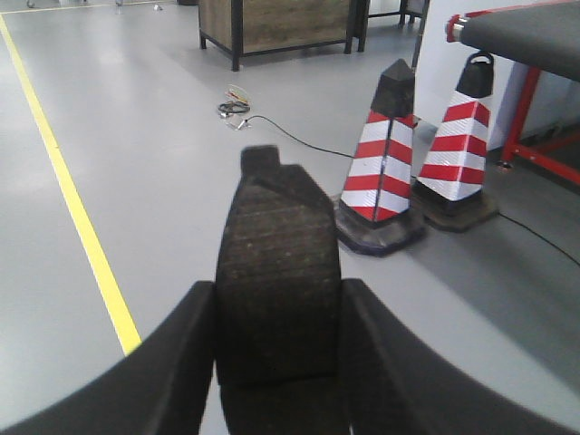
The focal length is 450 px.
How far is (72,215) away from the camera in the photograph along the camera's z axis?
182.8 centimetres

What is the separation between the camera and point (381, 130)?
154.9cm

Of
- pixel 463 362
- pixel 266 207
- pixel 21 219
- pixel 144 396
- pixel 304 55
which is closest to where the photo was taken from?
pixel 144 396

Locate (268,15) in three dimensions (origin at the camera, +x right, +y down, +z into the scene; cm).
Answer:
(-7.2, -132.4, 325.4)

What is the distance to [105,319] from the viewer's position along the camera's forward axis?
1.390 meters

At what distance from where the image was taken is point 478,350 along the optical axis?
1.342 meters

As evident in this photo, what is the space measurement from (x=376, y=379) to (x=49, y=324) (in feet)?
4.941

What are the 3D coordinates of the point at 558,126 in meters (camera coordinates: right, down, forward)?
(1.508, -0.388, 2.425)

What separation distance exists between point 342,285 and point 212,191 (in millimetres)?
1899

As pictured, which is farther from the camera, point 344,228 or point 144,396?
point 344,228

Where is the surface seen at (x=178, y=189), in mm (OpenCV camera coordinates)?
(-444, -38, 1994)

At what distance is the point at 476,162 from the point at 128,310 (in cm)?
141.4

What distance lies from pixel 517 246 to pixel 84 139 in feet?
6.901

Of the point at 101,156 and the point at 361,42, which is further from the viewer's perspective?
the point at 361,42

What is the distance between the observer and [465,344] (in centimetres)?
135.7

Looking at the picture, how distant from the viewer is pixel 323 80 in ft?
10.612

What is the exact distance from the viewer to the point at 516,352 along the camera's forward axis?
1.344 m

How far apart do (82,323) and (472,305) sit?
4.089 ft

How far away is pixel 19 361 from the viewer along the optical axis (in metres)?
1.262

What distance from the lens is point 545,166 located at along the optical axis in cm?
206.9

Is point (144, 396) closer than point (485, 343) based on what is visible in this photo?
Yes

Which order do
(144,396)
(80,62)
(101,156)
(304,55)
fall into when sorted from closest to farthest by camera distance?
(144,396)
(101,156)
(80,62)
(304,55)

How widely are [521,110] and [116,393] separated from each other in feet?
7.735
